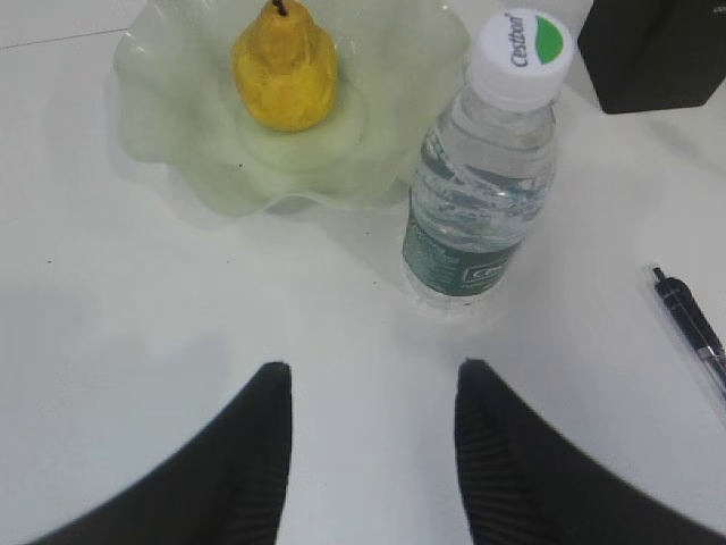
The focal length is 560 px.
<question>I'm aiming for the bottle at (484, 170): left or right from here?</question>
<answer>right</answer>
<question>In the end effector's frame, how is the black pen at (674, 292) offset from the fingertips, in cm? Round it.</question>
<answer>18 cm right, 6 cm down, 20 cm forward</answer>
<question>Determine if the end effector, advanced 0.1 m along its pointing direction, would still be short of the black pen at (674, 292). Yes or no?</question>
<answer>yes</answer>
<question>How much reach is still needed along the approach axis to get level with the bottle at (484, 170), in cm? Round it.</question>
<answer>11 cm</answer>
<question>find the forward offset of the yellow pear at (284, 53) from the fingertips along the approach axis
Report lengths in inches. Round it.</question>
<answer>9 in</answer>
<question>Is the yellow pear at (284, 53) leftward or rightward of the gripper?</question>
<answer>left</answer>
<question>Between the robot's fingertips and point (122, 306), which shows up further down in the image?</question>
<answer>the robot's fingertips</answer>
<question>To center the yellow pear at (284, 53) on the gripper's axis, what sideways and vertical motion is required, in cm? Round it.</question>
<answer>5 cm left, 6 cm up</answer>
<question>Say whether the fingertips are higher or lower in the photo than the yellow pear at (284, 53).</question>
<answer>lower</answer>
